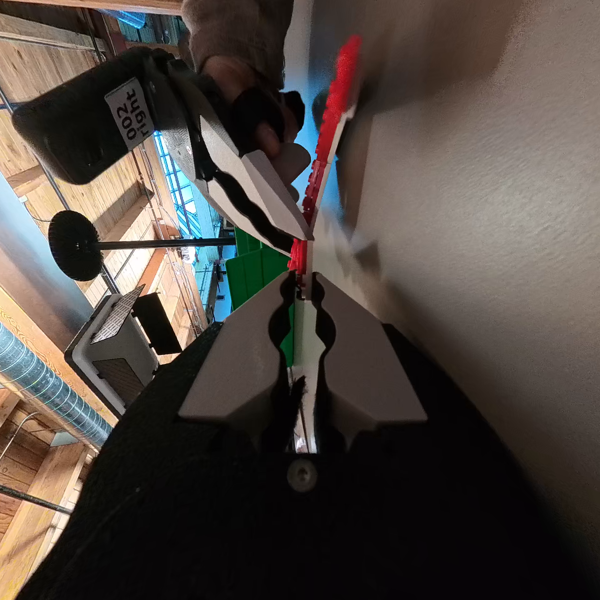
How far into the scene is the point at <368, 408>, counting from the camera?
66 millimeters
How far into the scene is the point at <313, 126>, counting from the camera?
219 millimeters
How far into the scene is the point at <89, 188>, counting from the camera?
3997 millimeters
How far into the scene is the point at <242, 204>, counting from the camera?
192 millimeters
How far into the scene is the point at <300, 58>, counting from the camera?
247 millimeters
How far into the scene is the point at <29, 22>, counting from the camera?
2838 millimeters
